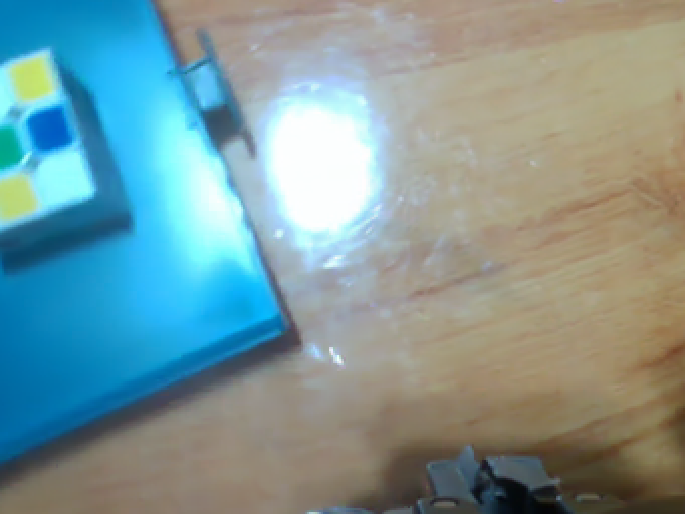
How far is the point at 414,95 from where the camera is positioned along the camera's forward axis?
15.22 inches

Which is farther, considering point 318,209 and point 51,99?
point 318,209

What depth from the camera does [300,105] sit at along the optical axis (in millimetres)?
387

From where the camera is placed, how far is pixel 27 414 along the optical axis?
1.233ft

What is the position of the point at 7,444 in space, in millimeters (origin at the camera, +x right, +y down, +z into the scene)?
(-138, 77, 372)

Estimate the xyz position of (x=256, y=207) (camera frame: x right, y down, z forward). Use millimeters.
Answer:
(-37, -21, 385)

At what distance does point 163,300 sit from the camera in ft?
1.248

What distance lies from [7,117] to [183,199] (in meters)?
0.083

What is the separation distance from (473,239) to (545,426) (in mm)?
84

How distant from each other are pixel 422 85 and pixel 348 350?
116 mm

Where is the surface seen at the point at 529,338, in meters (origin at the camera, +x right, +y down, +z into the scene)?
(0.078, 0.034, 0.382)

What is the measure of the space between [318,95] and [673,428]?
0.668ft

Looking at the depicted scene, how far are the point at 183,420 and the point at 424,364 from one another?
10.4cm

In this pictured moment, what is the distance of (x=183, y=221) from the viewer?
0.382 metres

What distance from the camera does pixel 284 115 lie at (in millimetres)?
386

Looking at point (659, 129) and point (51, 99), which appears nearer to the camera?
point (51, 99)

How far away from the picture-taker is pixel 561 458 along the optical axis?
379mm

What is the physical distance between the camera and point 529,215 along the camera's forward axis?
384 mm

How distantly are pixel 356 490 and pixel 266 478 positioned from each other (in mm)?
38

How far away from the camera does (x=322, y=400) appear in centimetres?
38.1
